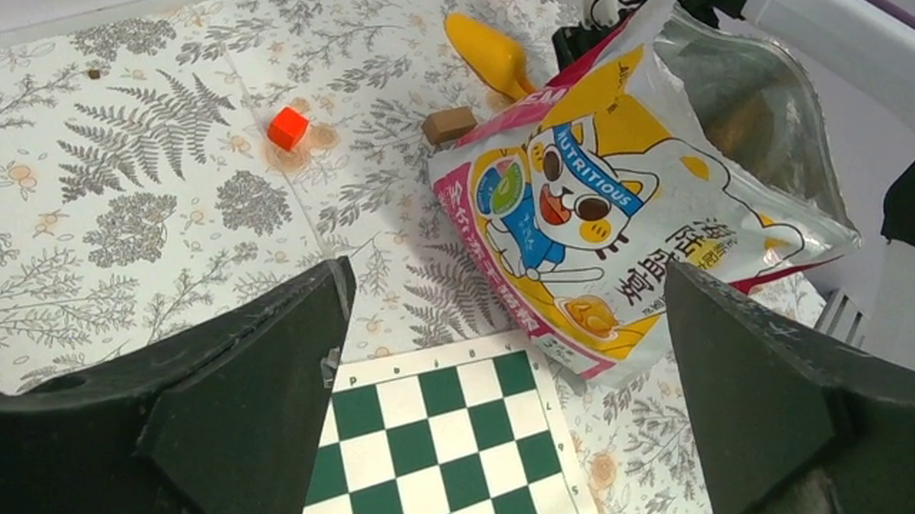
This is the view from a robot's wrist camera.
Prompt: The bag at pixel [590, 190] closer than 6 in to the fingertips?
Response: no

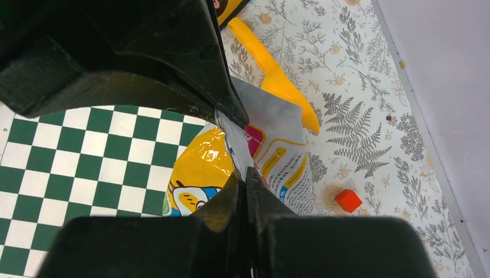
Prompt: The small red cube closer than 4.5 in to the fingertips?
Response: no

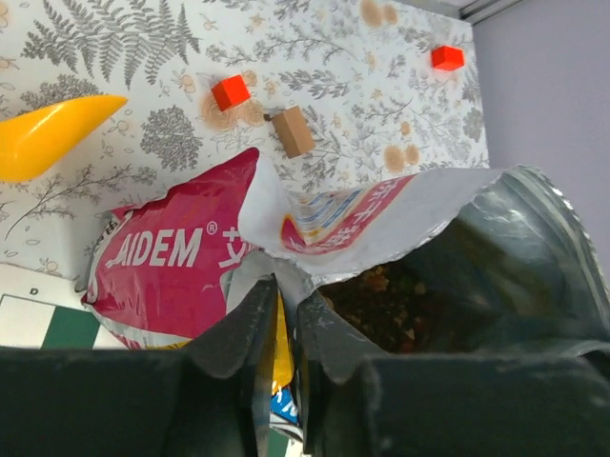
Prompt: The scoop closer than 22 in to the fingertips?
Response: yes

